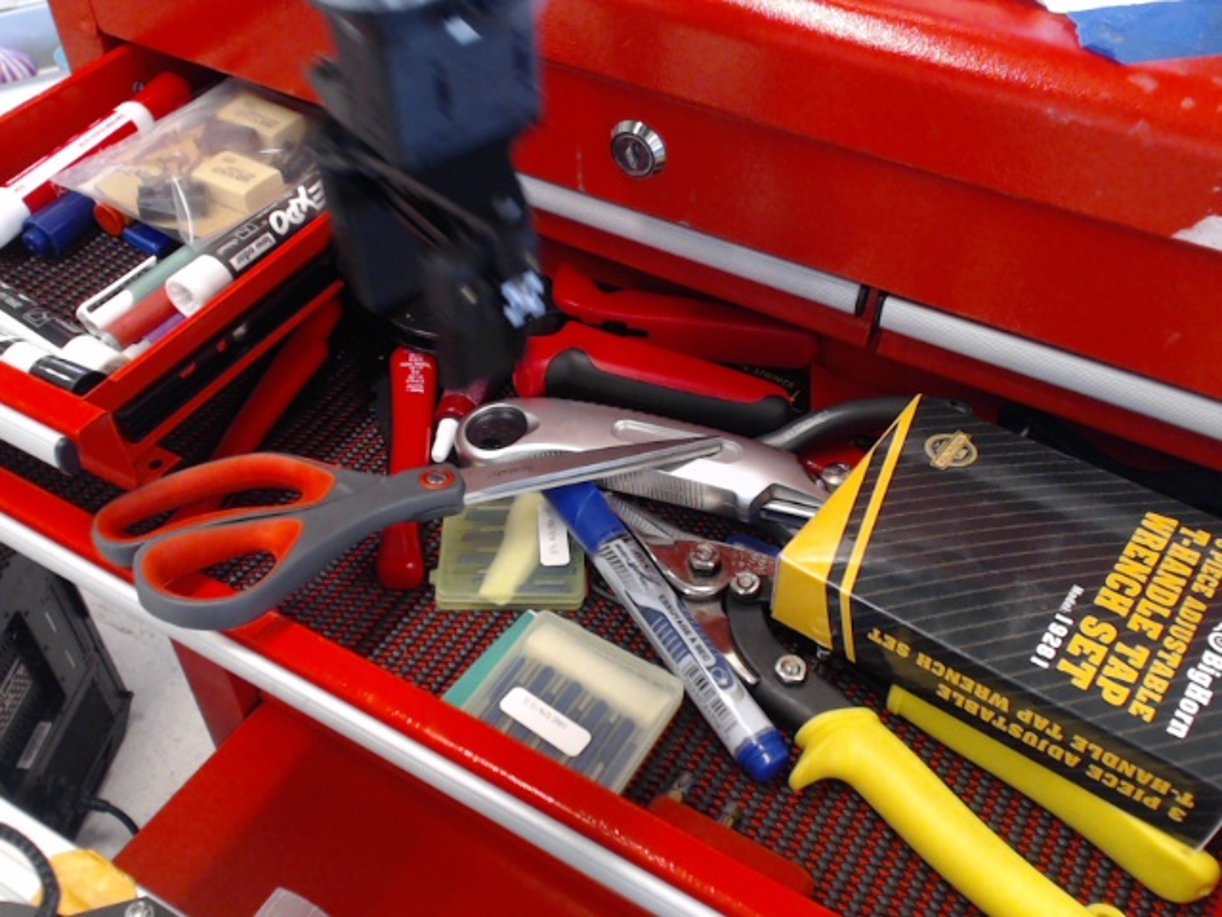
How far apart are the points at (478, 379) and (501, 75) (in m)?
0.085
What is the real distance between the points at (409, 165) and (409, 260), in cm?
7.6
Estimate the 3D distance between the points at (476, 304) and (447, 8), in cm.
7.3
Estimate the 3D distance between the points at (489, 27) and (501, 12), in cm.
0.5
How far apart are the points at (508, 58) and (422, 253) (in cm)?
9.1
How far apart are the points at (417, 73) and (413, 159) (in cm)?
2.3
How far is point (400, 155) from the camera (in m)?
0.293
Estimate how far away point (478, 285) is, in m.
0.299
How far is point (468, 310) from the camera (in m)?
0.302
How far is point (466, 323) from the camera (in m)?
0.305
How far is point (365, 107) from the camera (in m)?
0.295
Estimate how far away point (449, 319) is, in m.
0.306
